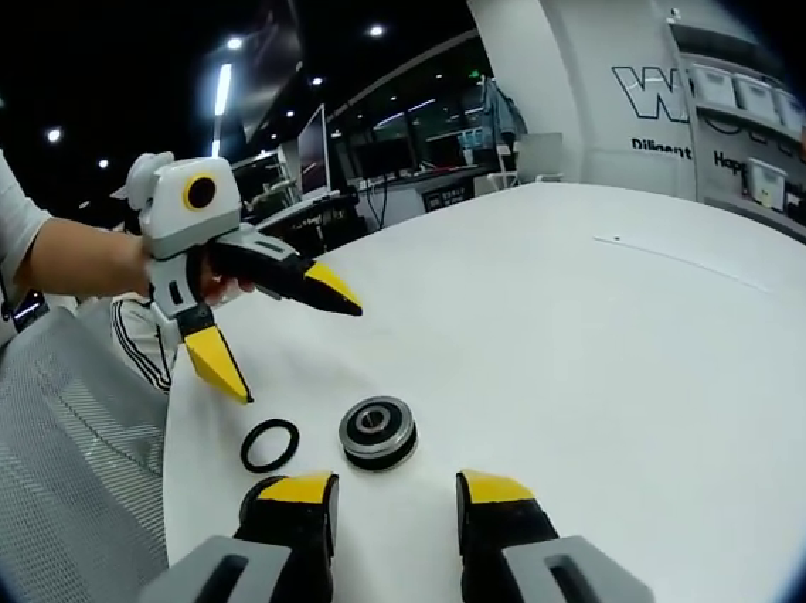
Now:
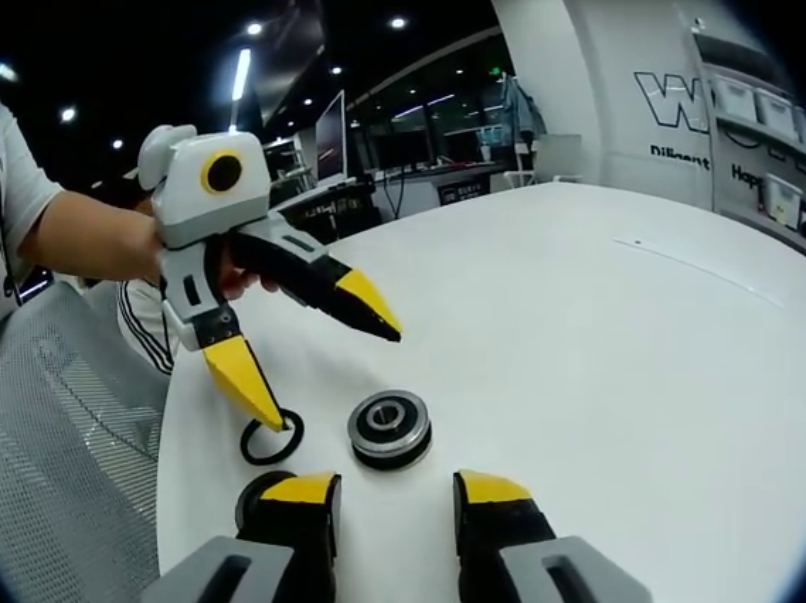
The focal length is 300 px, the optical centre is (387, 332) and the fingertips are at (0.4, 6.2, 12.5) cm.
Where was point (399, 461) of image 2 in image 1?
[387, 461]
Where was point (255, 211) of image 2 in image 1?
[230, 223]
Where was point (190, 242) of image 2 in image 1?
[174, 253]
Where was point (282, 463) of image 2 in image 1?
[280, 469]
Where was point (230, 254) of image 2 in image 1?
[209, 262]
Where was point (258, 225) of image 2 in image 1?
[233, 235]
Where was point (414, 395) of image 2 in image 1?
[398, 400]
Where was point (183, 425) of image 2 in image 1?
[183, 435]
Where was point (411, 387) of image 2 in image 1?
[395, 392]
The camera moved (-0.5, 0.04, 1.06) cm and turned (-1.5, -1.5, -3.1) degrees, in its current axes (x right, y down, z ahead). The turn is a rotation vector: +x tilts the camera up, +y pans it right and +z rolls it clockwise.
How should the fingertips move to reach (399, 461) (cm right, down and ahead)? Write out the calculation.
In image 1: (387, 461)
Lens distortion: too large to triangulate
Depth by eye ~ 13.4 cm
Right of the camera ~ 0.6 cm
Down from the camera ~ 6.1 cm
Offset = (right, down, depth) - fingertips = (0.6, 6.1, 13.4) - (0.4, 6.2, 12.5) = (0.2, -0.1, 0.9) cm
Between the fingers? maybe
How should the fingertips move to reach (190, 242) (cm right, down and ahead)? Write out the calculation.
In image 1: (174, 253)
Lens distortion: too large to triangulate
Depth by eye ~ 15.1 cm
Right of the camera ~ -12.2 cm
Down from the camera ~ -5.6 cm
Offset = (right, down, depth) - fingertips = (-12.2, -5.6, 15.1) - (0.4, 6.2, 12.5) = (-12.6, -11.8, 2.6) cm
Between the fingers? no
